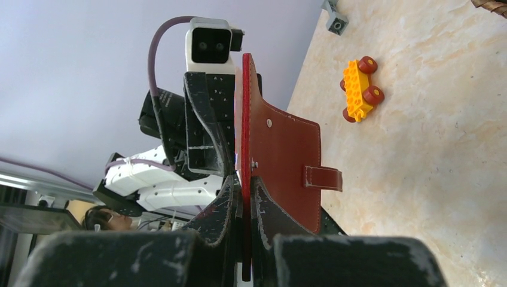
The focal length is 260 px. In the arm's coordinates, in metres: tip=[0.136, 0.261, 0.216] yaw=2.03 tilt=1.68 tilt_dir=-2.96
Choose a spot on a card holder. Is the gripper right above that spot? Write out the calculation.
Card holder: at (287, 158)
Going straight down, the gripper lands at: (502, 258)
Error right in the picture ≈ -0.001 m
Error up in the picture ≈ 0.039 m
Picture right, in the arm's axes = (cos(yaw), sin(yaw)) = (cos(2.03), sin(2.03)) = (-0.443, 0.896)
Picture up, in the arm's axes = (-sin(yaw), cos(yaw)) = (-0.896, -0.443)
Move = error right × picture right + error up × picture up = -0.001 × (-0.443, 0.896) + 0.039 × (-0.896, -0.443) = (-0.035, -0.018) m
Goal = tip + move = (0.136, 0.261) + (-0.035, -0.018) = (0.101, 0.243) m
Distance to move = √((-0.035)² + (-0.018)²) = 0.039 m
Lined up (within 0.02 m)? 0.039 ≥ 0.02, so no
